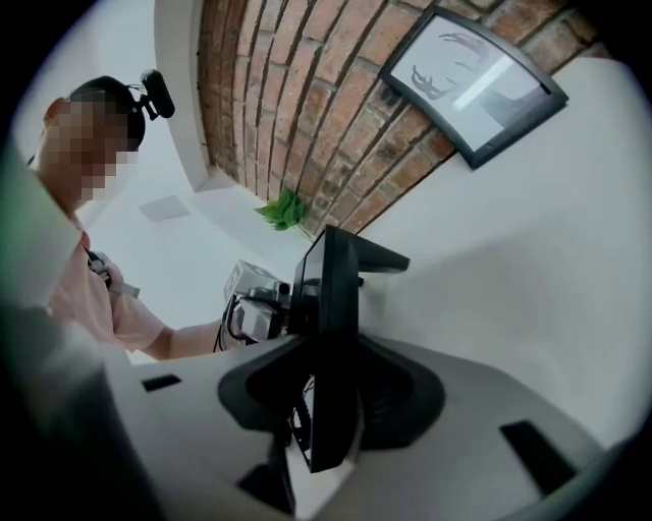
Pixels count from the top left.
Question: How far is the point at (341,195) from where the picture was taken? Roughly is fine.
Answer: 0.40 m

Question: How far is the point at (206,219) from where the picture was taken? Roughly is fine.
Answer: 0.50 m

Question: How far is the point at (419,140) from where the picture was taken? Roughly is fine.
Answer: 0.21 m

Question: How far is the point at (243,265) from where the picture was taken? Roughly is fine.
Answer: 0.21 m

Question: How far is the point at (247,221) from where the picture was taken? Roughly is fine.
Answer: 0.55 m

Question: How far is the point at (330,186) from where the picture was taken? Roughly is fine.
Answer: 0.39 m

